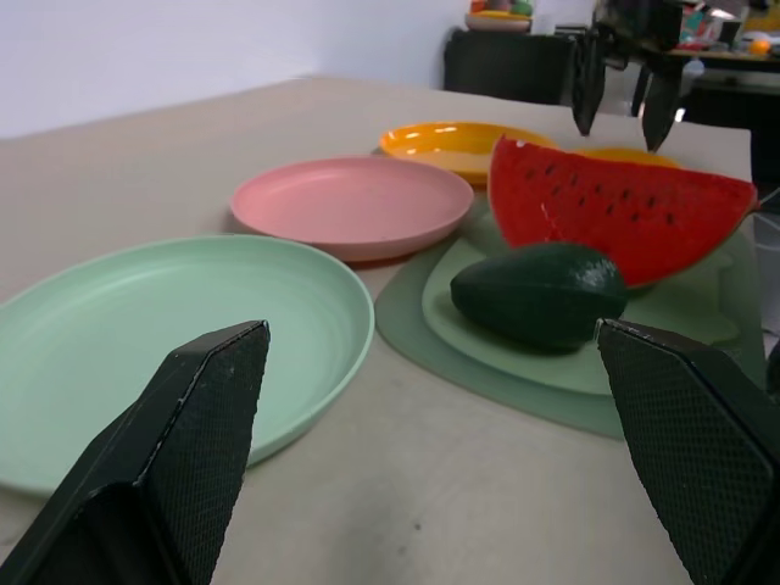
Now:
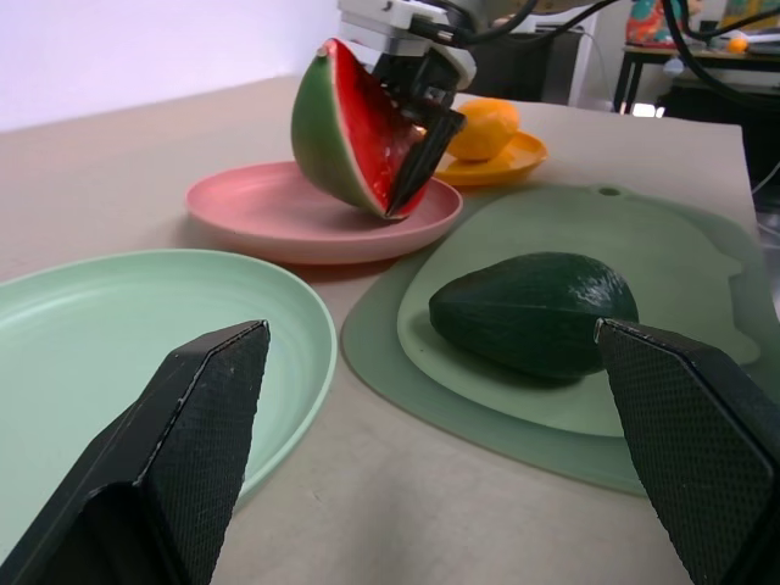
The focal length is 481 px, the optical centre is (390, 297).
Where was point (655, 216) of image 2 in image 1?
hidden
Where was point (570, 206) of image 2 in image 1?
hidden
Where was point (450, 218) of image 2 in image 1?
[463, 214]
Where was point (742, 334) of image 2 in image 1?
[725, 317]
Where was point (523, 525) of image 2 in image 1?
[525, 459]
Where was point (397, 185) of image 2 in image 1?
moved
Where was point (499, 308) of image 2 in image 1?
[509, 287]
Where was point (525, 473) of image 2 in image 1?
[528, 421]
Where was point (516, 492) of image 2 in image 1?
[520, 435]
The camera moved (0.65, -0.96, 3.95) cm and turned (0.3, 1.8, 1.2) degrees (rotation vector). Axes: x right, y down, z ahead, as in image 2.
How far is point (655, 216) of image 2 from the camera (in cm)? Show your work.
In image 1: hidden, so can't triangulate
Depth ≈ 37.3 cm
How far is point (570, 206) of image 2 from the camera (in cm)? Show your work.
In image 1: hidden, so can't triangulate
Depth ≈ 38.9 cm
